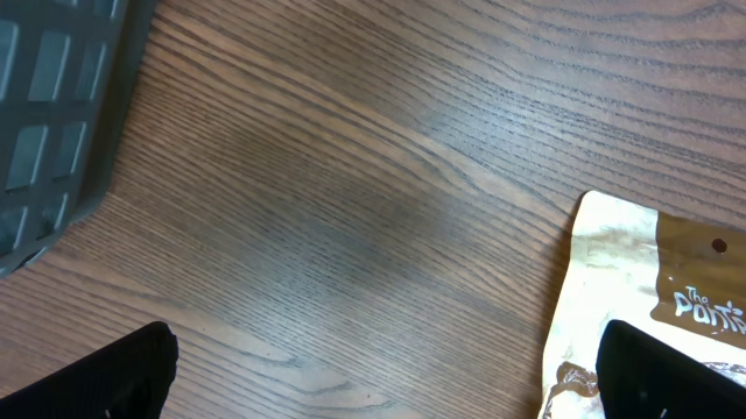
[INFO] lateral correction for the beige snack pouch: 166 mm right
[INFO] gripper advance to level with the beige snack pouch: 112 mm
